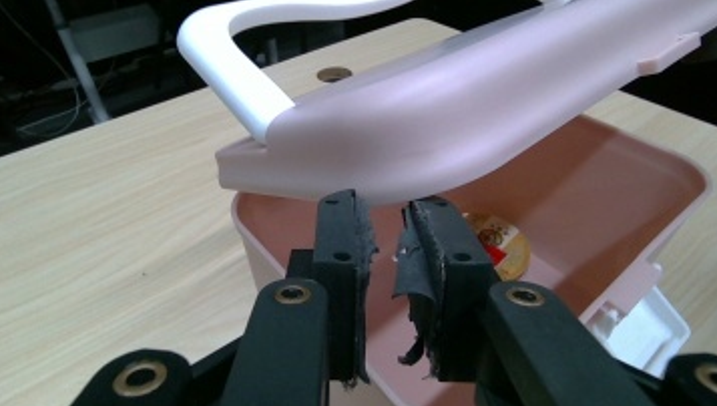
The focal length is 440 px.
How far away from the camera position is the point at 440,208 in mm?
95

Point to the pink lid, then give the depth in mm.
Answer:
(483,95), 99 mm

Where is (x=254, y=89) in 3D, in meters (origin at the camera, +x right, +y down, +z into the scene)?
(-0.039, -0.042, 0.161)

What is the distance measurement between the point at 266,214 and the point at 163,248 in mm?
167

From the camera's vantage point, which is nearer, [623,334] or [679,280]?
[623,334]

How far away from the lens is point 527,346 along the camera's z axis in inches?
2.31

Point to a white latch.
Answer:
(637,322)

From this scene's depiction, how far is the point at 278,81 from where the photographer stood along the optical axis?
59.2cm

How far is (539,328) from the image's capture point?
0.205 ft

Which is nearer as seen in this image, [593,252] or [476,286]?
[476,286]

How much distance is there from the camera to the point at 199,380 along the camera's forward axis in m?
0.061

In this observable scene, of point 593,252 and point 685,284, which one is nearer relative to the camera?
point 593,252

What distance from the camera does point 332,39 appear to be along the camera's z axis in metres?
2.318

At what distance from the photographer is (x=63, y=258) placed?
355 mm

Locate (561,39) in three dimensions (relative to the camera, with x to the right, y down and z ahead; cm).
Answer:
(5.6, -4.5, 12.1)

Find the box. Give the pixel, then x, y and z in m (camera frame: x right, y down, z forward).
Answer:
(621, 197), at (0.165, -0.003, 0.278)

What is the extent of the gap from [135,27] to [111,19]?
8.0cm

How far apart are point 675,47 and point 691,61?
0.203 ft

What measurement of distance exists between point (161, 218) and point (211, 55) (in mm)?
261

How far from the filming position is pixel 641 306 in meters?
0.319
